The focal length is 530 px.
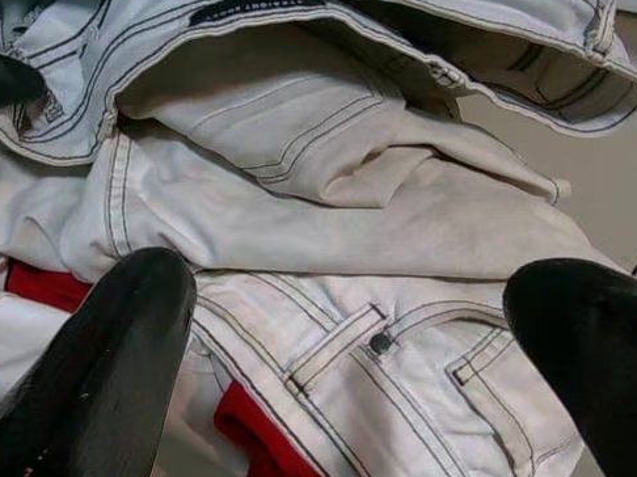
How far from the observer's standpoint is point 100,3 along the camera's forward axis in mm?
248

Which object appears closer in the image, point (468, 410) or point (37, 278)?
point (468, 410)

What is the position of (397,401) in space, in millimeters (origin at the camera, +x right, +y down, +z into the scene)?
(30, 62, 199)

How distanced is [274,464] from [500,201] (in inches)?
5.88

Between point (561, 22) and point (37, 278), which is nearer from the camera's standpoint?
point (561, 22)

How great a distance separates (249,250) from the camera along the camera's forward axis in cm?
21.8

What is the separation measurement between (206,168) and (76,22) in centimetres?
10.4

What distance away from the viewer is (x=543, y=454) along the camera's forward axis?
21.3 cm

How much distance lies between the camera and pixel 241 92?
226mm

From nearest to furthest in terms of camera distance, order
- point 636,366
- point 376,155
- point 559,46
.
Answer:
point 636,366 → point 559,46 → point 376,155

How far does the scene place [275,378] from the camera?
0.656 feet

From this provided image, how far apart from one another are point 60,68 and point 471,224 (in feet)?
0.69

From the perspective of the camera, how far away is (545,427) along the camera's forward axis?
0.21 m

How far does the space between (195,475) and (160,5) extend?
206 millimetres

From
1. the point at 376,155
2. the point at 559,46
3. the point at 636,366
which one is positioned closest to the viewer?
the point at 636,366

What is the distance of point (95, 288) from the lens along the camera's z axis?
81 mm

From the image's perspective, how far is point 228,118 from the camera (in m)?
0.22

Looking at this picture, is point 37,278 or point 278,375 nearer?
point 278,375

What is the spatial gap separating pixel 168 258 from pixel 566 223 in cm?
21.1

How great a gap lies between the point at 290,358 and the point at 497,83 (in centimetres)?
15.0

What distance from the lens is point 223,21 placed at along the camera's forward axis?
199 mm

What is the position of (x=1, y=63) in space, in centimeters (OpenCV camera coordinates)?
(-13.6, -7.5, 22.8)

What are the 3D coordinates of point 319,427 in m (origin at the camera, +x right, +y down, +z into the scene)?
(0.000, 0.070, 0.195)
